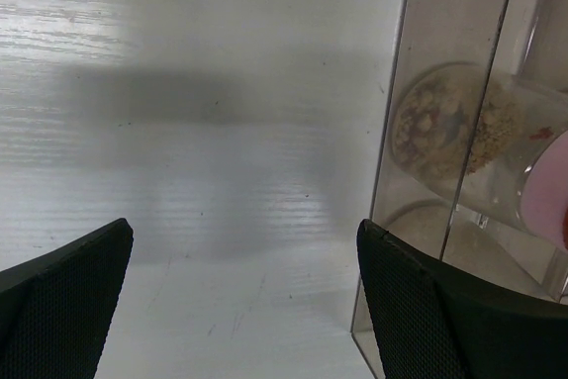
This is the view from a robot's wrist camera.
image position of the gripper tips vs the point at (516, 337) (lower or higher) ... Higher
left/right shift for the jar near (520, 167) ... Right: 10 centimeters
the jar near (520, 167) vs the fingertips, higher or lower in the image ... Higher
